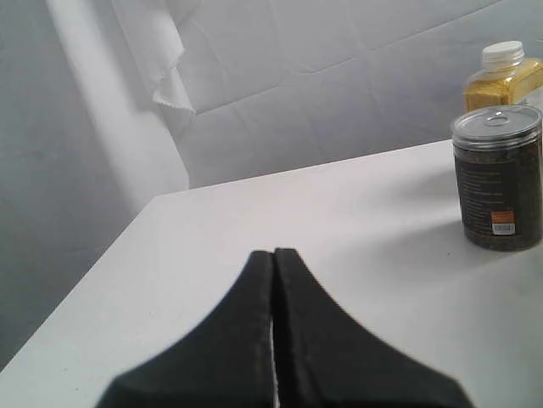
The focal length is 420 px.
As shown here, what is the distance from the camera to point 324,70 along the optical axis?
790 millimetres

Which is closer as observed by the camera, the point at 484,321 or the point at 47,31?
the point at 484,321

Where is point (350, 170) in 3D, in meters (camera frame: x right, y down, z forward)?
(0.122, -0.022, 0.629)

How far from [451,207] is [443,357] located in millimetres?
201

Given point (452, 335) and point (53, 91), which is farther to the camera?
point (53, 91)

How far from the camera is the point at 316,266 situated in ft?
1.503

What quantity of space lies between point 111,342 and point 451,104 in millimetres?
695

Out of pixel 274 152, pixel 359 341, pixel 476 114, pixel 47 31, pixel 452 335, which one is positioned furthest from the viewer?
pixel 274 152

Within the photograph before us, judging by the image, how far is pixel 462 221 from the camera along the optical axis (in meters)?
0.420

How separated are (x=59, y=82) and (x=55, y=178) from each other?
0.208 metres

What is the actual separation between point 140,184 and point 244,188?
0.260 metres

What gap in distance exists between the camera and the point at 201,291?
18.76 inches

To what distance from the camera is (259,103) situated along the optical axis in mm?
830

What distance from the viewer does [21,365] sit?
45.4cm

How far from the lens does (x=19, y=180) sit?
0.880 m

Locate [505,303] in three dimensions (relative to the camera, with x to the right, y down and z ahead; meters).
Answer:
(0.191, 0.096, 0.343)

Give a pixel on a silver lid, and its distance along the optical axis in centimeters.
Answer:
[496,124], 36.1 centimeters

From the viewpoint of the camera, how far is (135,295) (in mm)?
510
